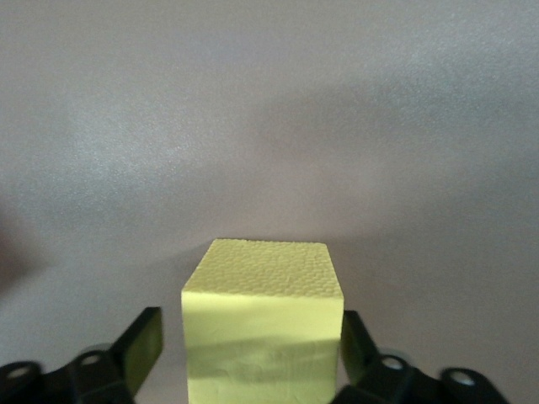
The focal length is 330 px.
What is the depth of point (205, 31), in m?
0.155
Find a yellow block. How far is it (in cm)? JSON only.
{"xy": [263, 302], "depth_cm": 11.9}
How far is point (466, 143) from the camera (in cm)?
16.1
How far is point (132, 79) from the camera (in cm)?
16.1
